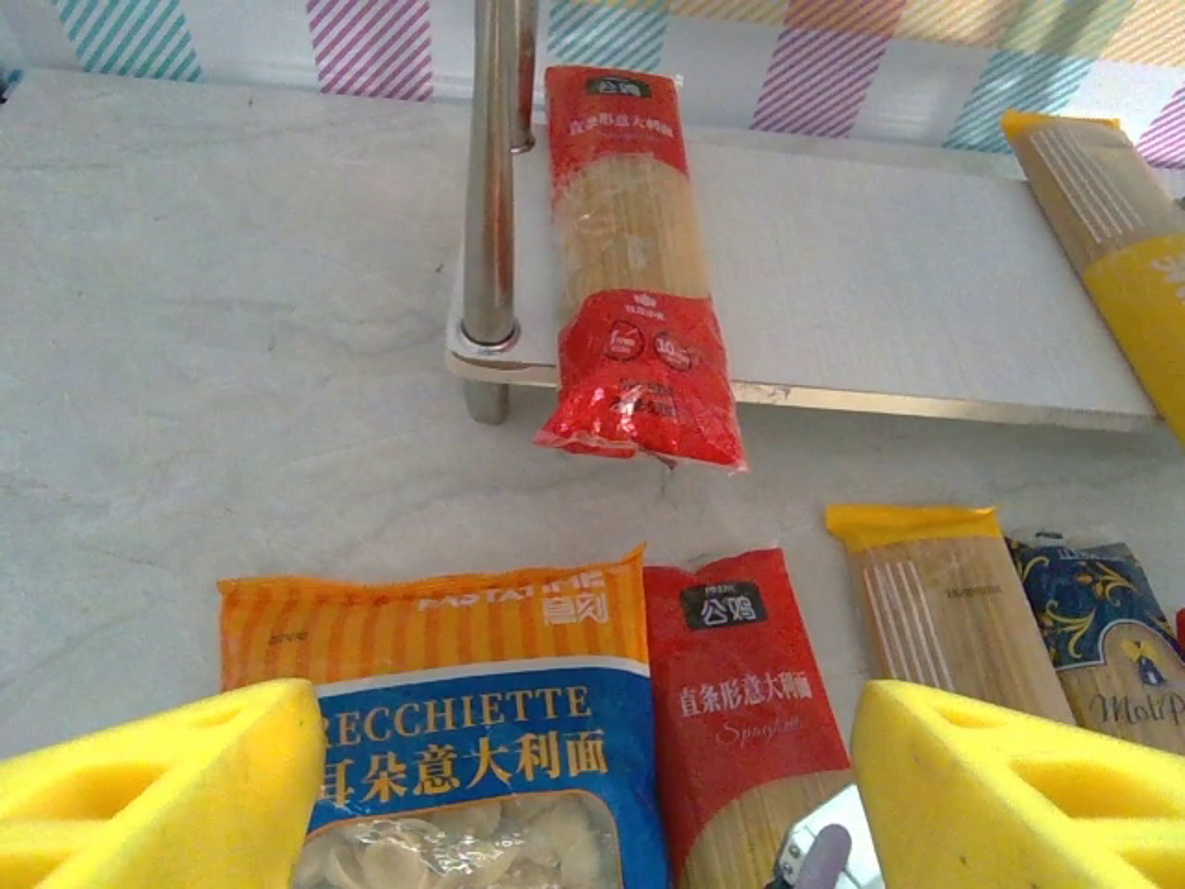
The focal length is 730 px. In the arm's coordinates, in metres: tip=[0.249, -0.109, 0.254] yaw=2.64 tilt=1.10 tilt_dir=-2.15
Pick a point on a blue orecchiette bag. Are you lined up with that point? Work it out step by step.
Blue orecchiette bag: pixel (461, 732)
Going straight down, the gripper lands: below the image
Error right in the image ≈ -0.018 m
Error up in the image ≈ 0.046 m
Image right, in the arm's axes = (cos(yaw), sin(yaw)) = (cos(2.64), sin(2.64)) = (-0.877, 0.481)
Image up, in the arm's axes = (-sin(yaw), cos(yaw)) = (-0.481, -0.877)
Move = error right × image right + error up × image up = -0.018 × (-0.877, 0.481) + 0.046 × (-0.481, -0.877) = (-0.006, -0.049) m
Goal = tip + move = (0.249, -0.109) + (-0.006, -0.049) = (0.243, -0.158) m
Distance to move = √((-0.006)² + (-0.049)²) = 0.049 m
Lined up (within 0.02 m)? 0.049 ≥ 0.02, so no
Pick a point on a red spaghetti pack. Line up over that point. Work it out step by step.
Red spaghetti pack: pixel (748, 712)
Going straight down, the gripper lands: below the image
Error right in the image ≈ 0.098 m
Error up in the image ≈ 0.062 m
Image right, in the arm's axes = (cos(yaw), sin(yaw)) = (cos(2.64), sin(2.64)) = (-0.877, 0.481)
Image up, in the arm's axes = (-sin(yaw), cos(yaw)) = (-0.481, -0.877)
Move = error right × image right + error up × image up = 0.098 × (-0.877, 0.481) + 0.062 × (-0.481, -0.877) = (-0.116, -0.007) m
Goal = tip + move = (0.249, -0.109) + (-0.116, -0.007) = (0.133, -0.116) m
Distance to move = √((-0.116)² + (-0.007)²) = 0.116 m
Lined up to begin with (within 0.02 m)? 0.116 ≥ 0.02, so no
